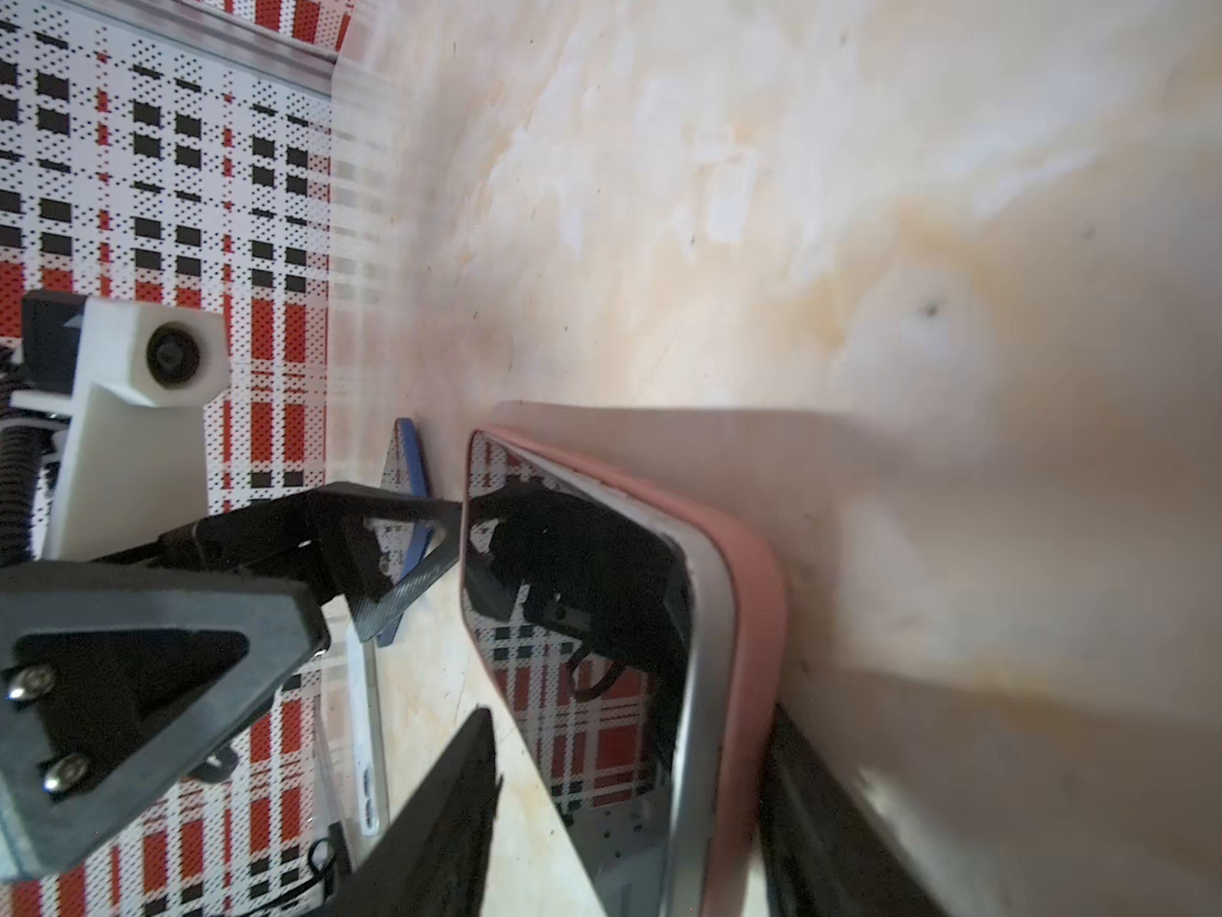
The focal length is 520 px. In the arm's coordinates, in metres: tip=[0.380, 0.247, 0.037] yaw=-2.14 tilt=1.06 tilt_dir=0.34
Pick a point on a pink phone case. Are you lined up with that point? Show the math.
Pink phone case: pixel (762, 682)
Going straight down, the gripper lands at: (640, 732)
Gap right in the image ≈ 0.026 m
Gap up in the image ≈ 0.014 m
Image right, in the arm's axes = (cos(yaw), sin(yaw)) = (cos(-2.14), sin(-2.14)) = (-0.539, -0.842)
Image up, in the arm's axes = (-sin(yaw), cos(yaw)) = (0.842, -0.539)
Move = gap right × image right + gap up × image up = 0.026 × (-0.539, -0.842) + 0.014 × (0.842, -0.539) = (-0.002, -0.029) m
Target = tip + move = (0.380, 0.247) + (-0.002, -0.029) = (0.378, 0.218) m
Length of the move = √((-0.002)² + (-0.029)²) = 0.029 m
Lined up (within 0.02 m)? 0.029 ≥ 0.02, so no
